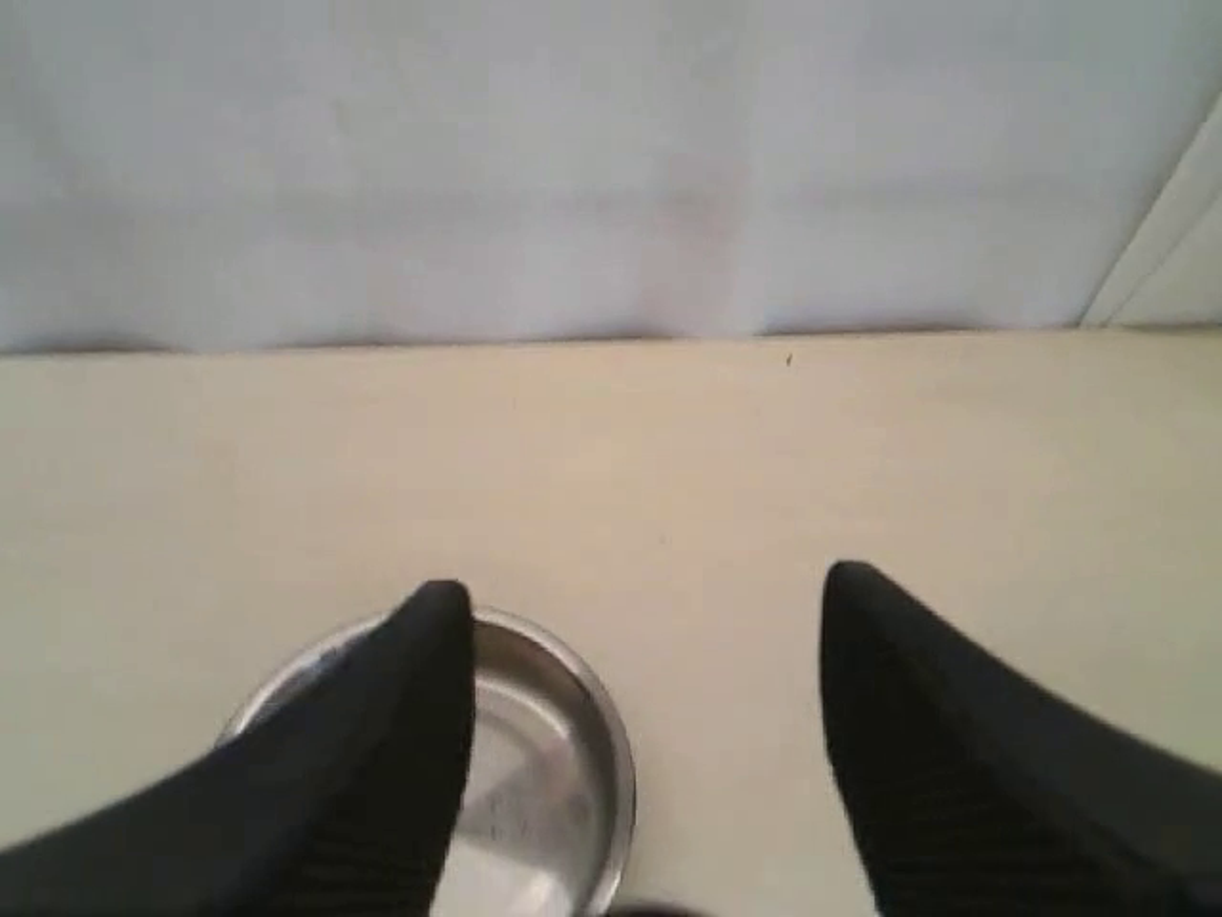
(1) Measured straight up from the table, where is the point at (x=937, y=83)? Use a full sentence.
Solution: Measured up from the table, the point at (x=937, y=83) is at 181 mm.
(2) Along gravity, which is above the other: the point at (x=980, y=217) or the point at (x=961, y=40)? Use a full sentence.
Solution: The one that's higher is the point at (x=961, y=40).
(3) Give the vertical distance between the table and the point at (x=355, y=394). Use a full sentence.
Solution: The point at (x=355, y=394) is 0 mm above the table.
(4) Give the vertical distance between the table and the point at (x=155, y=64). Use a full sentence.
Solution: The point at (x=155, y=64) is 200 mm above the table.
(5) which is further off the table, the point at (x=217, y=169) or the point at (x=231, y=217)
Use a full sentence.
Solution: Of the point at (x=217, y=169) and the point at (x=231, y=217), the point at (x=217, y=169) is higher.
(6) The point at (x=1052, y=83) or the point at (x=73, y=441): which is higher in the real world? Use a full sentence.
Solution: Of the point at (x=1052, y=83) and the point at (x=73, y=441), the point at (x=1052, y=83) is higher.
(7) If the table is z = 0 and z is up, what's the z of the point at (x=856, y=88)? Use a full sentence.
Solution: The point at (x=856, y=88) is 179 mm above the table.
